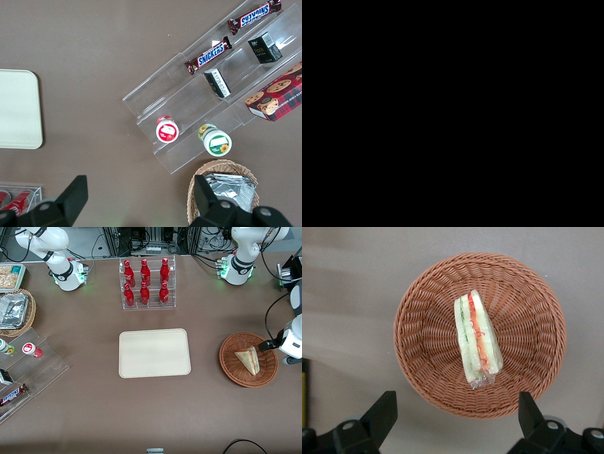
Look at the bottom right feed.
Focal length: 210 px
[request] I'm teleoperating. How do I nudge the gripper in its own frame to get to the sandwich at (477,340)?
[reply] Right 17 mm / up 11 mm / forward 142 mm.
